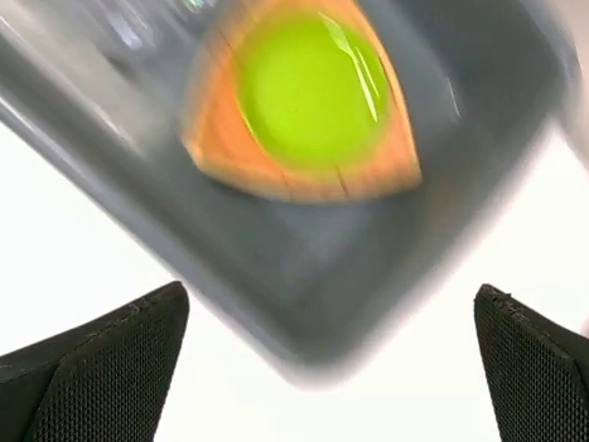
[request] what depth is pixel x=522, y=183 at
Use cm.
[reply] Approx. 57.6 centimeters.
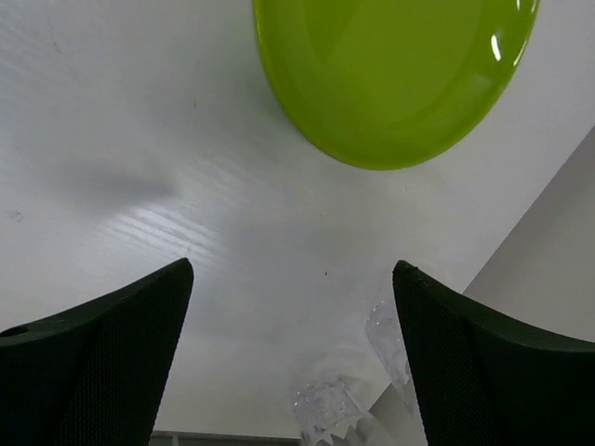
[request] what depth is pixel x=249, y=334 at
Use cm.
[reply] Approx. 22.9 centimeters.
